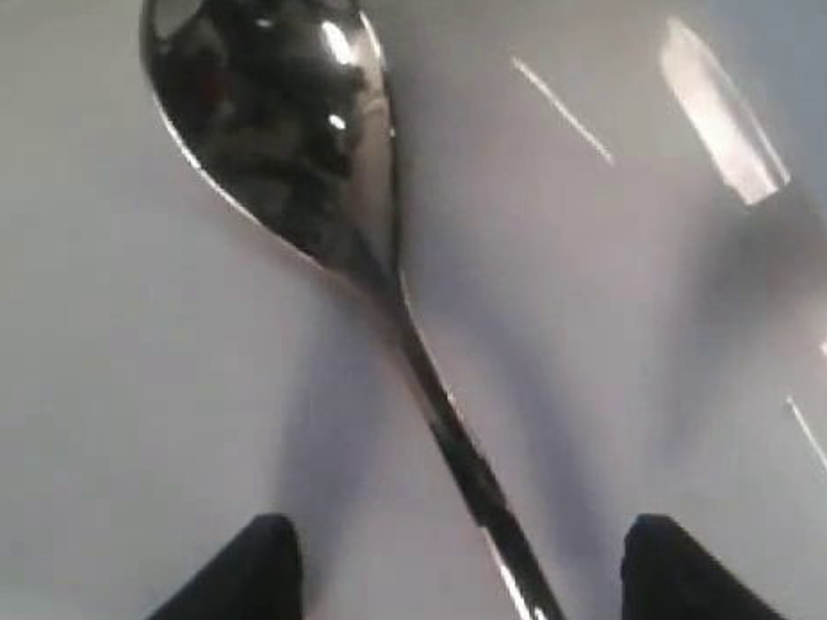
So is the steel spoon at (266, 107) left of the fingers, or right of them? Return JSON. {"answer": "left"}
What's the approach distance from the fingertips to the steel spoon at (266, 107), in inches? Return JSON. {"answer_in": 0.6}
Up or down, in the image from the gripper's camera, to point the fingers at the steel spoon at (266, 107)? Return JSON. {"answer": "up"}
